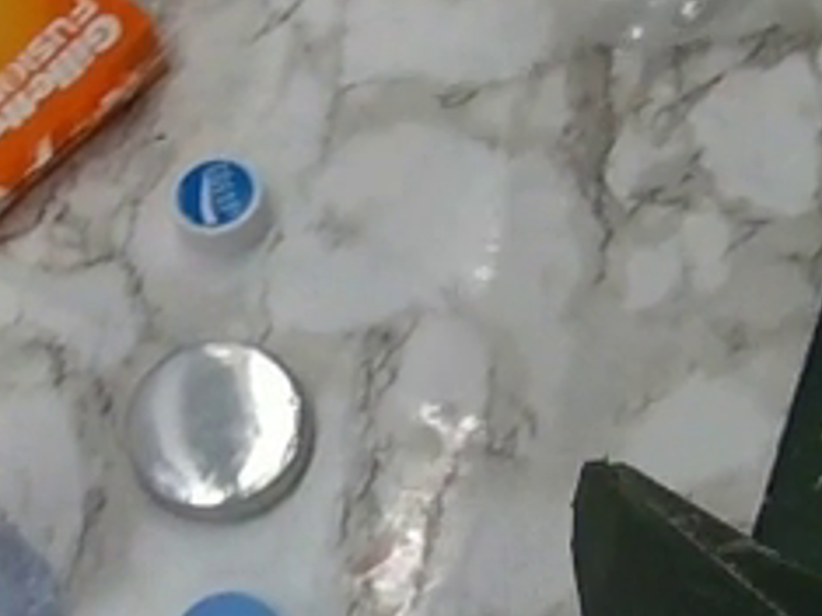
To slide the round silver lid toward the centre of the photo, which side of it should I push, left or right?
left
If someone looks at this photo as it is, which side, left or right, should they search for the round silver lid?
left
